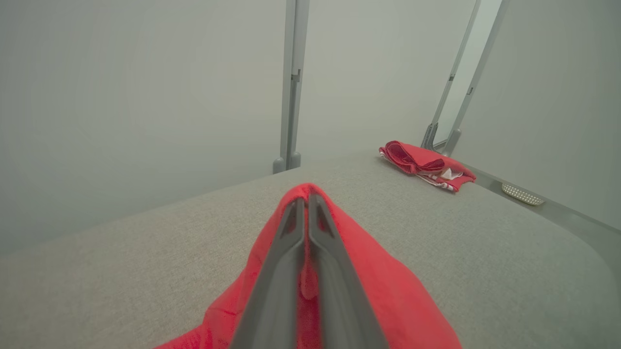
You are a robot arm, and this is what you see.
How far apart are the point at (x=518, y=29) and the point at (x=245, y=72) in real space, point to point? Tell me briefly.
=> roughly 1133 mm
quick check: the point at (x=245, y=72) or the point at (x=497, y=63) closer to cam? Answer in a sentence.
=> The point at (x=245, y=72) is the nearer one.
Along the viewing direction, how far away is the point at (x=559, y=128)? Answer in a sentence.
=> Its depth is about 910 mm.
